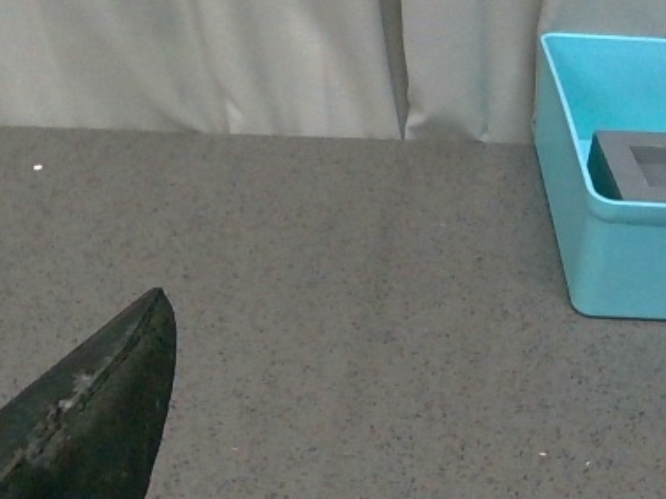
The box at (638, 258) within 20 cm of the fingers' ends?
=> no
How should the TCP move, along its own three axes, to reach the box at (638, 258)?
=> right by 14.0 cm, then down by 19.1 cm, then forward by 26.8 cm
